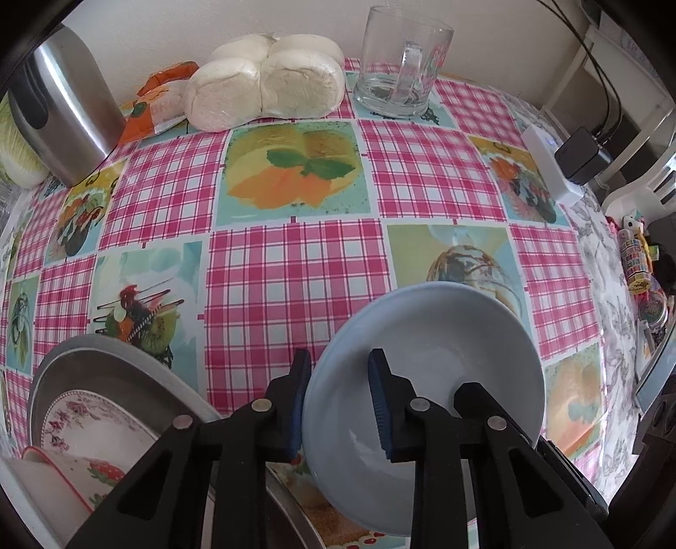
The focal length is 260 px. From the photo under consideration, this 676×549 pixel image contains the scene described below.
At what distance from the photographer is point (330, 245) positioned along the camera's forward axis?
6.75 inches

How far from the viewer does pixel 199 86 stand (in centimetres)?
14.2

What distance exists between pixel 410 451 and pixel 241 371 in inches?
4.48

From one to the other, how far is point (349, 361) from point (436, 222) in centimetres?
13.0

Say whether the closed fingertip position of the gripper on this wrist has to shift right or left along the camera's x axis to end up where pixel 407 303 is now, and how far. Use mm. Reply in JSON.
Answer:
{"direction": "right", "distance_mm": 32}

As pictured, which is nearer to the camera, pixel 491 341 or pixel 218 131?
pixel 491 341

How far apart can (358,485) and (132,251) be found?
22.2 cm

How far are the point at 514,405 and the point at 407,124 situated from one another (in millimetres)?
260

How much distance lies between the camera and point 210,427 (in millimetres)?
68

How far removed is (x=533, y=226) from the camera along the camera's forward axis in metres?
0.195

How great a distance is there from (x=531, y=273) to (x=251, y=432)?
23.2 centimetres

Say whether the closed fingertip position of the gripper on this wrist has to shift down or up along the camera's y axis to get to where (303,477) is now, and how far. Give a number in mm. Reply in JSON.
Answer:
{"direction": "down", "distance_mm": 79}

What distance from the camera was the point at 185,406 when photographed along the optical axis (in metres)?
0.085

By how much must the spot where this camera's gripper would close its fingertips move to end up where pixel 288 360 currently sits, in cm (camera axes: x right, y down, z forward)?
(-2.8, 0.7, 1.8)

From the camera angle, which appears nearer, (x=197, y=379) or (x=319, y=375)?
(x=319, y=375)

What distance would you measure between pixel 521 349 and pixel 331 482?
109 mm

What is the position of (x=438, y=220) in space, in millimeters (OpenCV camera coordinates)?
(78, -53, 183)

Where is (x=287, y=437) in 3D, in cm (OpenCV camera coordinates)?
(-1.5, 4.3, 6.6)

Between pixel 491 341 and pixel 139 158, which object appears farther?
pixel 139 158

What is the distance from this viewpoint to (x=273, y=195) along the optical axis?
0.178m

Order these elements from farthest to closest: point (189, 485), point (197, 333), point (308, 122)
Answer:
1. point (308, 122)
2. point (197, 333)
3. point (189, 485)

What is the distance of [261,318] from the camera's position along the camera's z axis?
15.4cm

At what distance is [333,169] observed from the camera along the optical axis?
0.616 feet

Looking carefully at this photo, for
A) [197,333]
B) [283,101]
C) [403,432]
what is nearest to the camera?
[403,432]

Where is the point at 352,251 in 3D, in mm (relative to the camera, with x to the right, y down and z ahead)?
(10, -26, 171)

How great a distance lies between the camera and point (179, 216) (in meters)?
0.170

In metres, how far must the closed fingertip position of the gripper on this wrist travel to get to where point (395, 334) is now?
0.033
